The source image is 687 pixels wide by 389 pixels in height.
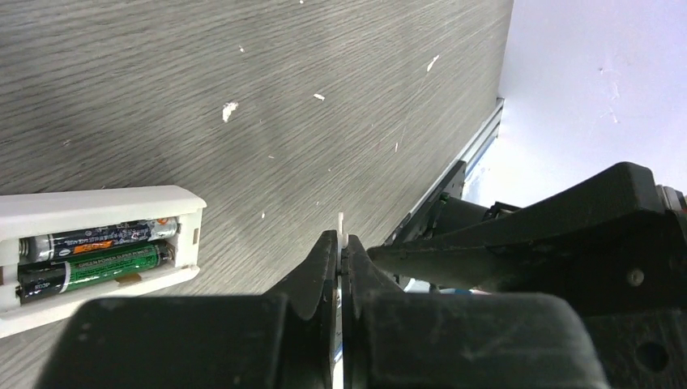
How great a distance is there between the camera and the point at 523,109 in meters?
0.60

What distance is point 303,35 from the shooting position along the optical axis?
18.2 cm

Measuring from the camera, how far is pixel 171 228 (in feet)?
0.42

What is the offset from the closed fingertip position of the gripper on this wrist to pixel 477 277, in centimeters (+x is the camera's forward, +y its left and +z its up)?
(1.7, -6.7, -2.1)

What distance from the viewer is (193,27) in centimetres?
13.4

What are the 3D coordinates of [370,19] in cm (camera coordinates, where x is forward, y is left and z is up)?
(22.7, -1.8, 11.5)

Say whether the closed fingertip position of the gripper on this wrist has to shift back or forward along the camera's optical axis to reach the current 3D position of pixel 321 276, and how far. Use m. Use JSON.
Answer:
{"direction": "back", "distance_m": 0.055}

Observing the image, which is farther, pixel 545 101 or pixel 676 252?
pixel 545 101

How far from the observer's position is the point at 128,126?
0.12 meters

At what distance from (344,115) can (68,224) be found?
0.17 meters

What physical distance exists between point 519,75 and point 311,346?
0.64 meters

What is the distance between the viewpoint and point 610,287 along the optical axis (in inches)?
4.86

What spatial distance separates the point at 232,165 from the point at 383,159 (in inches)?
6.28

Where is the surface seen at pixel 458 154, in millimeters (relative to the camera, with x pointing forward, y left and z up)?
(487, -160, 57)

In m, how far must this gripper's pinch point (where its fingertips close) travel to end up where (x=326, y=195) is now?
0.10

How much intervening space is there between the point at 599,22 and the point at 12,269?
0.64 m

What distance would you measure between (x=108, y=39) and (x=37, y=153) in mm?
42

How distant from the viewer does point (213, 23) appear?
5.51 inches

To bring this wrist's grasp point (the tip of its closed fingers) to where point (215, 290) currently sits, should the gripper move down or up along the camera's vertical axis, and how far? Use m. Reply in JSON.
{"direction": "down", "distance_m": 0.032}

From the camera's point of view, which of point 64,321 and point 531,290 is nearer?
point 64,321

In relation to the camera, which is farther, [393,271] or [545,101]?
[545,101]

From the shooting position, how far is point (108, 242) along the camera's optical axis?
4.40 inches

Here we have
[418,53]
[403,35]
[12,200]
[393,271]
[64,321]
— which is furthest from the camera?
[418,53]

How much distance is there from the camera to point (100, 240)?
0.358 ft

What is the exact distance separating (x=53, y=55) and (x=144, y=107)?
30mm

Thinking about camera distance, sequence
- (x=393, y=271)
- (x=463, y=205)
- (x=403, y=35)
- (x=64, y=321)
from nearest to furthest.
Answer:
(x=64, y=321)
(x=393, y=271)
(x=403, y=35)
(x=463, y=205)

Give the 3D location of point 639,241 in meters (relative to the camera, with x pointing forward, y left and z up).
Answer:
(0.119, -0.102, -0.016)
